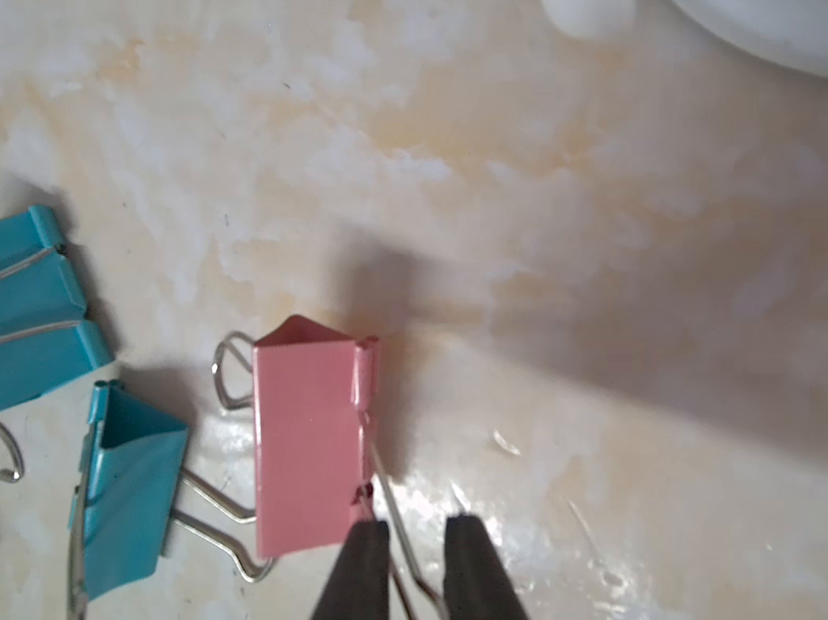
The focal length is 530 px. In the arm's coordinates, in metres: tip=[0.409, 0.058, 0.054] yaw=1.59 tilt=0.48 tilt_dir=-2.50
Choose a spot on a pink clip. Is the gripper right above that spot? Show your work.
Pink clip: at (306, 441)
Going straight down, the gripper lands at: (460, 459)
Gap right in the picture ≈ -0.031 m
Gap up in the picture ≈ 0.010 m
Picture right, in the arm's axes = (cos(yaw), sin(yaw)) = (cos(1.59), sin(1.59)) = (-0.019, 1.000)
Picture up, in the arm's axes = (-sin(yaw), cos(yaw)) = (-1.000, -0.019)
Move = gap right * picture right + gap up * picture up = -0.031 * (-0.019, 1.000) + 0.010 * (-1.000, -0.019) = (-0.009, -0.031) m
New position = tip + move = (0.409, 0.058) + (-0.009, -0.031) = (0.400, 0.027) m
Distance to move = sqrt((-0.009)^2 + (-0.031)^2) = 0.032 m
Lined up (within 0.02 m)? 0.032 >= 0.02, so no
